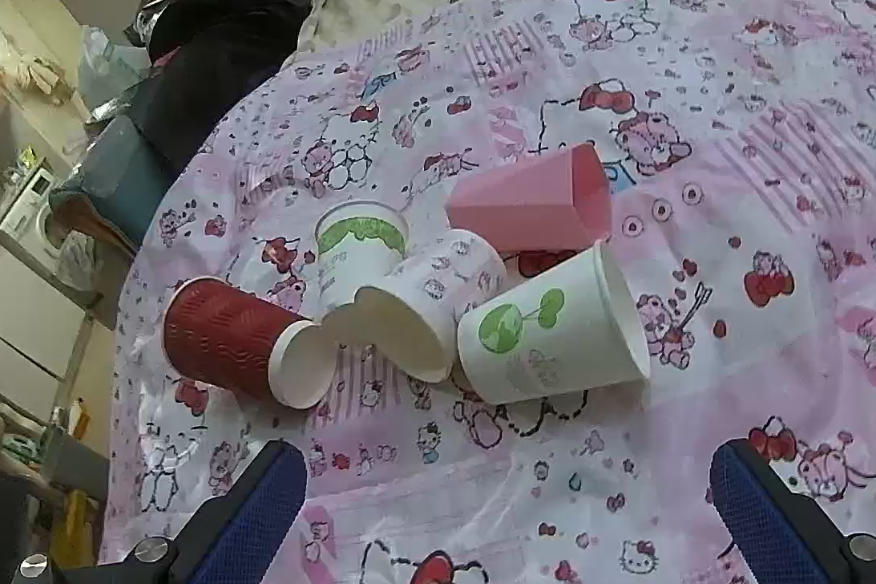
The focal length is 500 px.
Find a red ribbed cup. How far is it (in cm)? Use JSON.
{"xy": [240, 345], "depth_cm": 29.1}
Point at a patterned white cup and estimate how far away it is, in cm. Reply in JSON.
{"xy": [432, 301], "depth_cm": 25.0}
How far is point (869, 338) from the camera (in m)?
0.193
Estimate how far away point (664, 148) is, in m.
0.322
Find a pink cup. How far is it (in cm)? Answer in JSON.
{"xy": [532, 204], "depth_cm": 27.9}
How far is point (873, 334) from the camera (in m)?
0.193
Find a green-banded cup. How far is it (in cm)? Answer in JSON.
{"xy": [360, 249], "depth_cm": 31.1}
